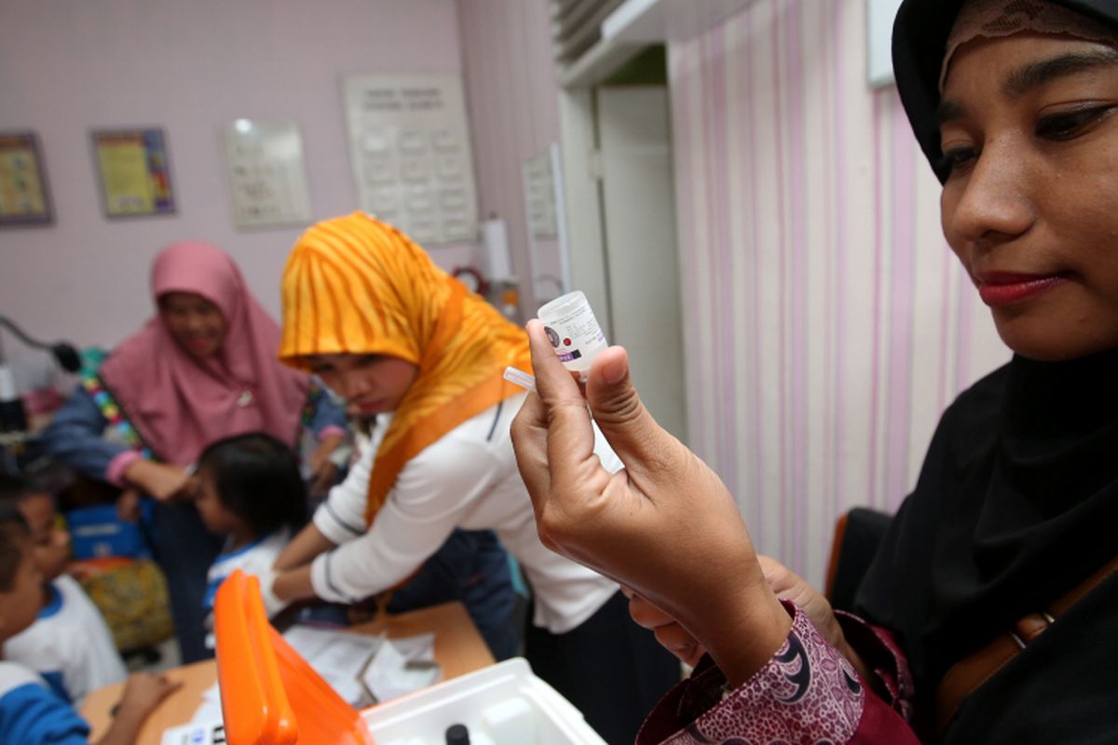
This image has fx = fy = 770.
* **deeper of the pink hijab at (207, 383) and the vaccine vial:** the pink hijab
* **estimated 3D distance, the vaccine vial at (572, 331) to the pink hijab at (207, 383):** 1266 millimeters
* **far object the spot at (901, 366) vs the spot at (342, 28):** the spot at (342, 28)
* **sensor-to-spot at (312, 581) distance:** 915 millimeters
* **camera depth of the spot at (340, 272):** 847 millimeters
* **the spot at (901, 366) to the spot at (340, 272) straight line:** 639 millimeters
